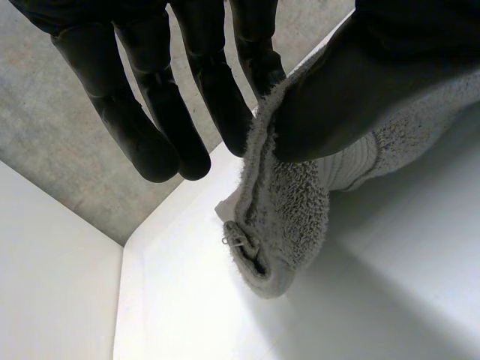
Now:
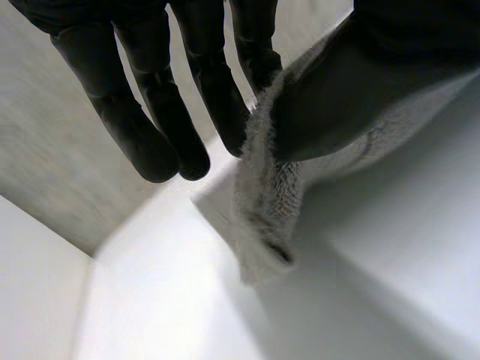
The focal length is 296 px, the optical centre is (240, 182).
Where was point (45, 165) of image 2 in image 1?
[78, 161]
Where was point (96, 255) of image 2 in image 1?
[127, 245]
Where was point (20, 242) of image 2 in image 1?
[61, 231]
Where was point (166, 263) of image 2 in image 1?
[195, 247]
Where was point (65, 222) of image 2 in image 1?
[98, 214]
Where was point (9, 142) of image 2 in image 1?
[47, 141]
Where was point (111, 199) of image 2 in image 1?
[138, 192]
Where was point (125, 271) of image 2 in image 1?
[156, 256]
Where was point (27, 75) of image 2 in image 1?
[61, 79]
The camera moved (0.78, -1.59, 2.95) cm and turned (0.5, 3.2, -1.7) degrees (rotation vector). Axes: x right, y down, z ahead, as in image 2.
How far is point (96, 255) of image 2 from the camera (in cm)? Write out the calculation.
Match in image 1: (127, 245)
Lens distortion: small
Corrected for the turn = (127, 245) rotated by (-0.5, -3.2, 1.7) degrees = (105, 246)
Parallax in x = 105 - 96 = 9 px, too small to triangulate
Depth ≈ 65.0 cm
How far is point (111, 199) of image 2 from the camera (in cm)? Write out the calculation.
Match in image 1: (138, 192)
Lens distortion: small
Corrected for the turn = (138, 192) rotated by (-0.5, -3.2, 1.7) degrees = (119, 191)
Parallax in x = 119 - 111 = 8 px, too small to triangulate
Depth ≈ 65.3 cm
